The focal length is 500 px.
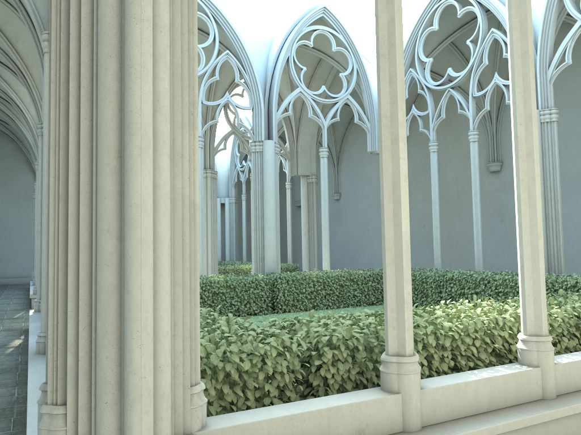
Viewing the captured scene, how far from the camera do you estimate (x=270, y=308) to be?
10816mm

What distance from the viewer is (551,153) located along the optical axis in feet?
31.5

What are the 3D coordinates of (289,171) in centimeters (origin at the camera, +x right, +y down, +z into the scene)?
(-5, -161, 1777)

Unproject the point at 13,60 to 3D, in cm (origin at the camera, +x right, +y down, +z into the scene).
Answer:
(-767, -434, 1392)

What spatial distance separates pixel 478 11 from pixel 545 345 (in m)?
9.64

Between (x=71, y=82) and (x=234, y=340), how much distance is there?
1.86m

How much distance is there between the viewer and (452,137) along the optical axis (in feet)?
57.6

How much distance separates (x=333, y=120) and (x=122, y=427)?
38.0 feet

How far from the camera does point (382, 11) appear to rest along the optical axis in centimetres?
327

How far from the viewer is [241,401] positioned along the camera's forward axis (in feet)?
9.96

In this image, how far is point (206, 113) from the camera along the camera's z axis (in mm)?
16111

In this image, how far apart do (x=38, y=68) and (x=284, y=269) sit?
9.79 metres

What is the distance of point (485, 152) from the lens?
1625cm

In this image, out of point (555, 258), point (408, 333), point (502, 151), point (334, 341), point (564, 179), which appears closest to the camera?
point (408, 333)

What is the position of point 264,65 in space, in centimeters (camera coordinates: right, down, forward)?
(-67, -385, 1277)

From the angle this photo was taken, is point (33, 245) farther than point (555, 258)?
Yes

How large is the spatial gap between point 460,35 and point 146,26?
1455 cm

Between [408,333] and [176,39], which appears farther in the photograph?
[408,333]

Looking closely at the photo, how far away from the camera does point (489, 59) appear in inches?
590

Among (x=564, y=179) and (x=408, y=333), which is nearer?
(x=408, y=333)

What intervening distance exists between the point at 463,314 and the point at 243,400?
199 centimetres

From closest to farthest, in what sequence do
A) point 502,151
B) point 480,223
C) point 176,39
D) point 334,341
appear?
point 176,39, point 334,341, point 480,223, point 502,151

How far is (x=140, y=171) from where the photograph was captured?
2.21m
